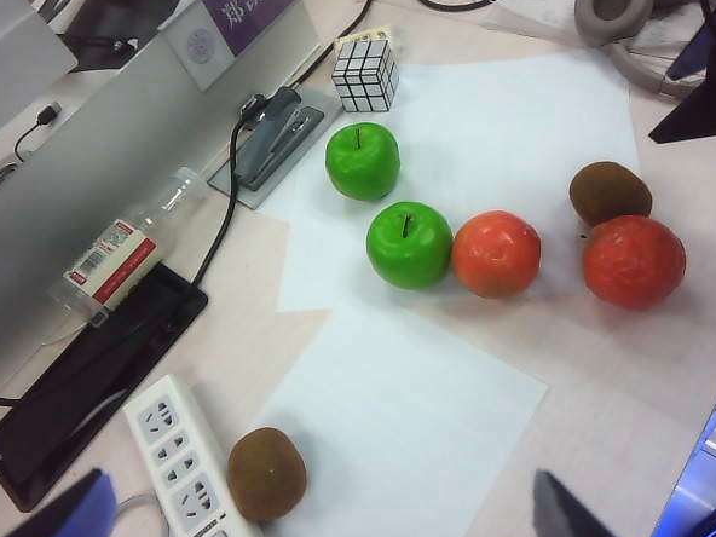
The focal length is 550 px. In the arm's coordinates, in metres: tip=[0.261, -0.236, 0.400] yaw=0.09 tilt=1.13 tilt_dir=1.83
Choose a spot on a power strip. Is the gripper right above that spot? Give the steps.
Power strip: pixel (179, 456)
Where the gripper would land: below the picture
Offset right in the picture ≈ -0.277 m
Offset up in the picture ≈ 0.100 m
Picture right, in the arm's axes = (cos(yaw), sin(yaw)) = (cos(0.09), sin(0.09)) = (0.996, 0.090)
Picture up, in the arm's axes = (-sin(yaw), cos(yaw)) = (-0.090, 0.996)
Move = offset right × picture right + offset up × picture up = -0.277 × (0.996, 0.090) + 0.100 × (-0.090, 0.996) = (-0.285, 0.075) m
Goal = tip + move = (0.261, -0.236) + (-0.285, 0.075) = (-0.024, -0.161) m
Distance to move = √((-0.285)² + 0.075²) = 0.295 m
Lined up (within 0.02 m)? 0.295 ≥ 0.02, so no
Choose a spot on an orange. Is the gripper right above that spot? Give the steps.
Orange: pixel (497, 254)
Where the gripper would land: below the picture
Offset right in the picture ≈ 0.013 m
Offset up in the picture ≈ 0.237 m
Picture right, in the arm's axes = (cos(yaw), sin(yaw)) = (cos(0.09), sin(0.09)) = (0.996, 0.090)
Picture up, in the arm's axes = (-sin(yaw), cos(yaw)) = (-0.090, 0.996)
Move = offset right × picture right + offset up × picture up = 0.013 × (0.996, 0.090) + 0.237 × (-0.090, 0.996) = (-0.008, 0.237) m
Goal = tip + move = (0.261, -0.236) + (-0.008, 0.237) = (0.253, 0.001) m
Distance to move = √((-0.008)² + 0.237²) = 0.237 m
Lined up (within 0.02 m)? 0.237 ≥ 0.02, so no
